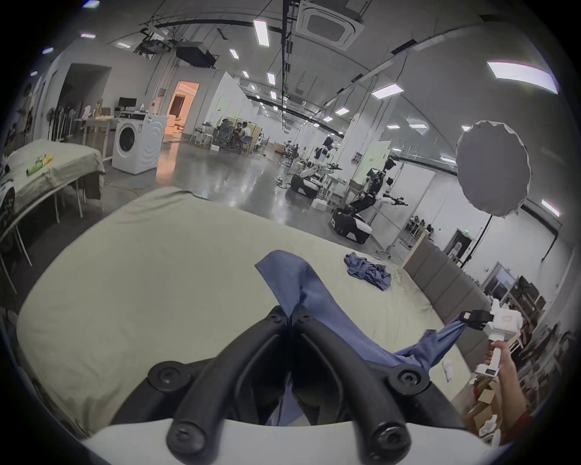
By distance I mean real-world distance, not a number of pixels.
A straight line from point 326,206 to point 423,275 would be 2.77 metres long.
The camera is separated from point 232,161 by 4.59 metres.
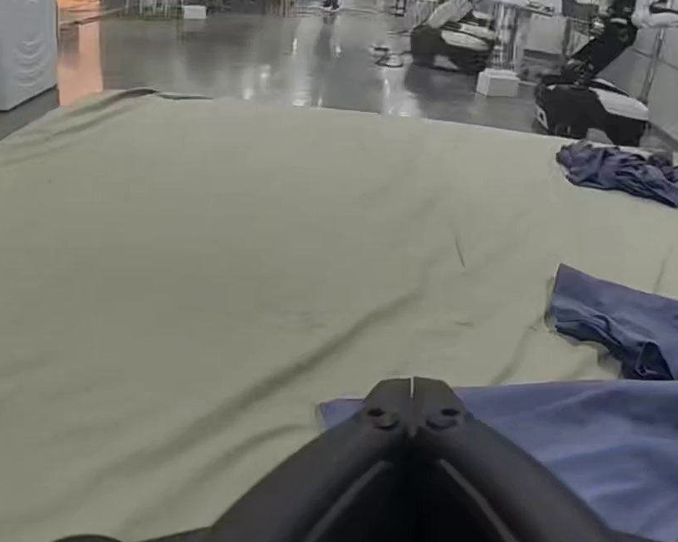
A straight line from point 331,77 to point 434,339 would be 3.40 metres long.
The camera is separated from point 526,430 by 0.36 metres.
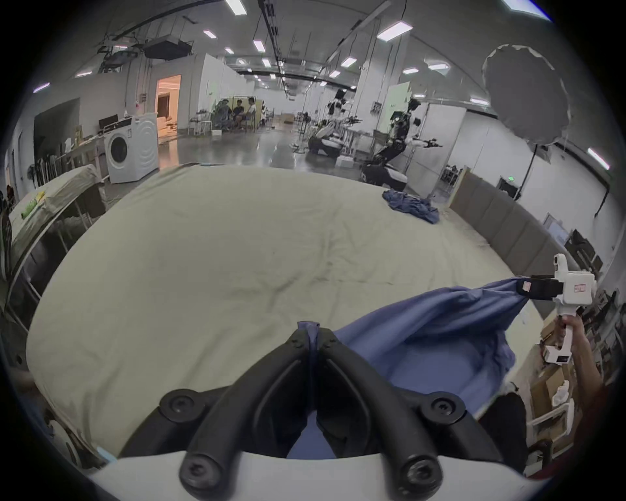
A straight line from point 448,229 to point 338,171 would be 2.52 metres long.
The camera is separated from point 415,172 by 2.96 metres.
